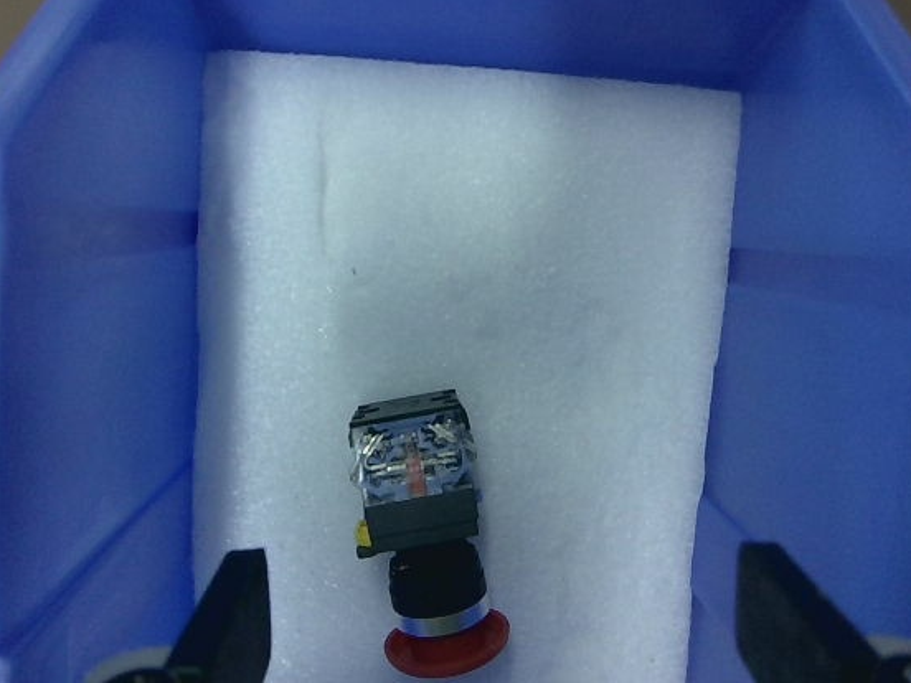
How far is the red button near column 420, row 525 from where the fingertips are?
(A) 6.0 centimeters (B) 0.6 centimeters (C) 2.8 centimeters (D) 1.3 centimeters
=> A
